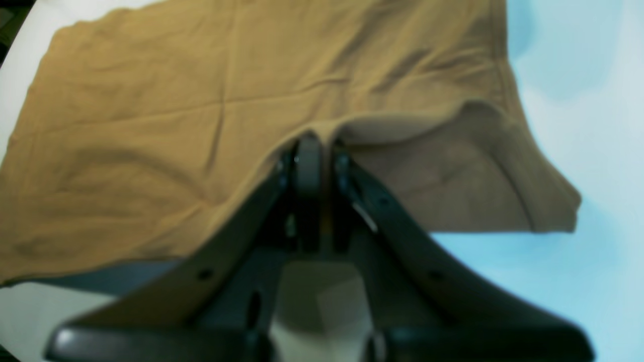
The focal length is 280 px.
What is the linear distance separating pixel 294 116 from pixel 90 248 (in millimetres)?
241

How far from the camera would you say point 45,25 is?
0.452m

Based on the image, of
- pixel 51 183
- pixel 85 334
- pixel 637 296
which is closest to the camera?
pixel 85 334

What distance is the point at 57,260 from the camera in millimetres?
279

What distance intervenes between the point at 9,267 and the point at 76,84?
23.6 centimetres

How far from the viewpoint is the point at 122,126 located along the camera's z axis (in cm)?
30.8

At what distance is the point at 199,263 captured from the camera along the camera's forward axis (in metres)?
0.061

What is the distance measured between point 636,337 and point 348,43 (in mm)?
263

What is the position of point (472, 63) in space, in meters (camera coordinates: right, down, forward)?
(0.109, -0.086, 0.199)

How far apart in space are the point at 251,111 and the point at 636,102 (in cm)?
27.3

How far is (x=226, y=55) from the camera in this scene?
286mm

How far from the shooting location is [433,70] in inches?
8.17

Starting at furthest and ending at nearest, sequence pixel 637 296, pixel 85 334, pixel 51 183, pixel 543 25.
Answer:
pixel 51 183 → pixel 543 25 → pixel 637 296 → pixel 85 334

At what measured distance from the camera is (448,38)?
0.210 m

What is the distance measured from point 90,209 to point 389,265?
339 mm

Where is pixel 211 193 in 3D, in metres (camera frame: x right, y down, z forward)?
(-0.098, 0.011, 0.243)

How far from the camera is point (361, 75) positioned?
22.5cm

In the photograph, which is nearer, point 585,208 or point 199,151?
point 585,208

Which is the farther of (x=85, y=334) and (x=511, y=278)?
(x=511, y=278)

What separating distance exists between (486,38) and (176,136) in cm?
28.3

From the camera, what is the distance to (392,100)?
0.693ft

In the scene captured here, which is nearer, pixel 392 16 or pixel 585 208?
pixel 585 208

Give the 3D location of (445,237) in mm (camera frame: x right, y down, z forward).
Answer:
(72, 33, 162)
